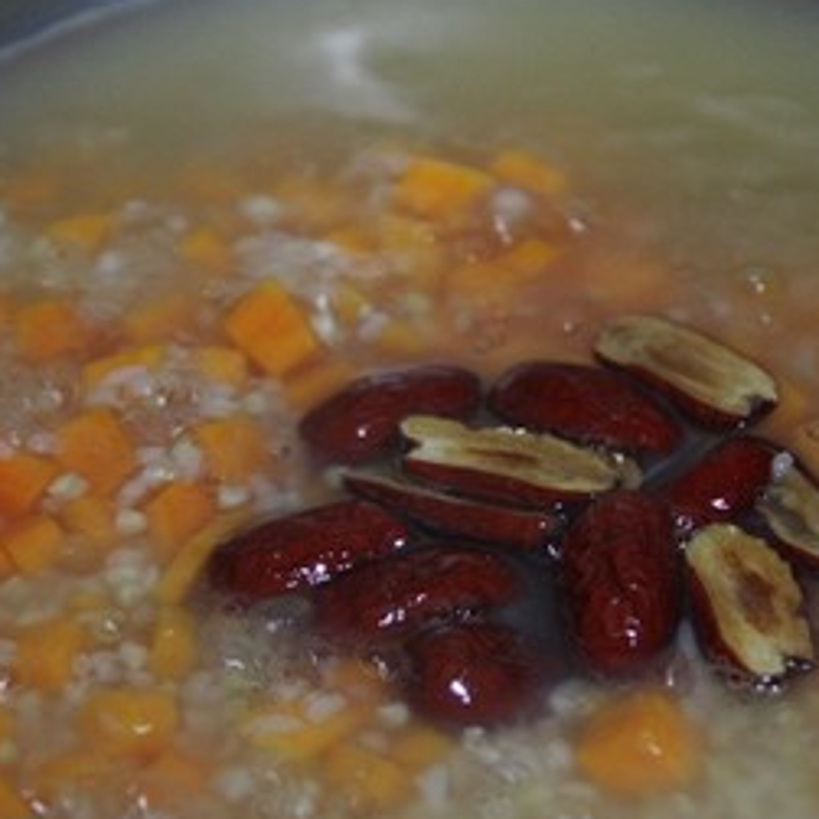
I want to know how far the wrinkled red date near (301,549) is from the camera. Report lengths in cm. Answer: 49.3cm
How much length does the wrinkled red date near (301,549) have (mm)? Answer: 30mm
